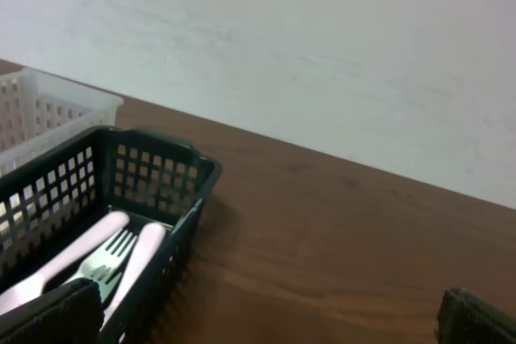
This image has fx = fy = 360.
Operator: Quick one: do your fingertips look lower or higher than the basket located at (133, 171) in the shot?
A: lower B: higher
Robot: A
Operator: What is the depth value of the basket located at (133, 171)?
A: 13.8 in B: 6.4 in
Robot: A
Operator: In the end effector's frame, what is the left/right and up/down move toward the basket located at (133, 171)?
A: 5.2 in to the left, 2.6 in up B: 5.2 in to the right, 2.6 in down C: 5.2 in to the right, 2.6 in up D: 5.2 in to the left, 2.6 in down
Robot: D
